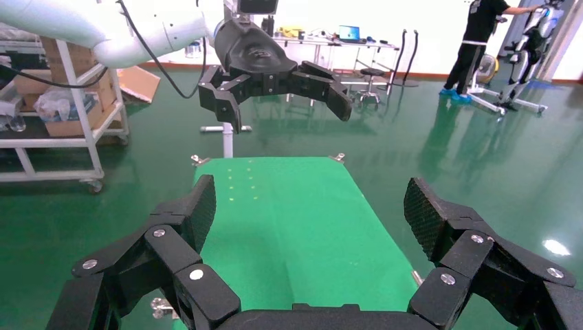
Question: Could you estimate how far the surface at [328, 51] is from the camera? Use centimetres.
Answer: 381.2 centimetres

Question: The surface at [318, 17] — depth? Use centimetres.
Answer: 367.7 centimetres

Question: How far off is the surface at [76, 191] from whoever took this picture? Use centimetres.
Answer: 170.7 centimetres

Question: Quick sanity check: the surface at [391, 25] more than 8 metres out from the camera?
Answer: no

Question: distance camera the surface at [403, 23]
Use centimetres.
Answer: 387.3 centimetres

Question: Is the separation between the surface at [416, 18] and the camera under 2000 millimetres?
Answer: no

